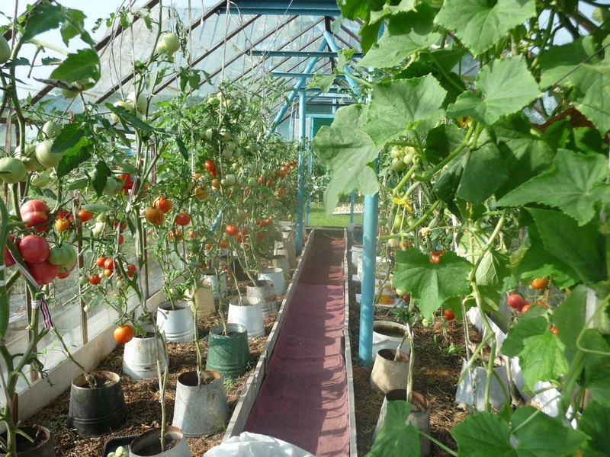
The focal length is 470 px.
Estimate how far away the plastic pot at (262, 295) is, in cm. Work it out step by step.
Endpoints: (265, 280), (265, 316)
Physical span ≈ 31.4 cm
Apparent span = 316 − 280 = 36 px
Depth = focal length × physical span / apparent span = 470 × 31.4 / 36 = 409.9 cm
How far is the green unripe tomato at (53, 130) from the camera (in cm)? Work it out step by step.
Endpoints: (41, 129), (61, 129)
Physical span ≈ 4.2 cm
Apparent span = 61 − 41 = 20 px
Depth = focal length × physical span / apparent span = 470 × 4.2 / 20 = 98.7 cm
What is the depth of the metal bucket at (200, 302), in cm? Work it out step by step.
Endpoints: (201, 283), (210, 315)
Physical span ≈ 27.3 cm
Apparent span = √((210 − 201)² + (315 − 283)²) = 33 px
Depth = focal length × physical span / apparent span = 470 × 27.3 / 33 = 388.8 cm
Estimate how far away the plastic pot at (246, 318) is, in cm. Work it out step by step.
Endpoints: (248, 296), (248, 338)
Physical span ≈ 30.6 cm
Apparent span = 338 − 296 = 42 px
Depth = focal length × physical span / apparent span = 470 × 30.6 / 42 = 342.4 cm
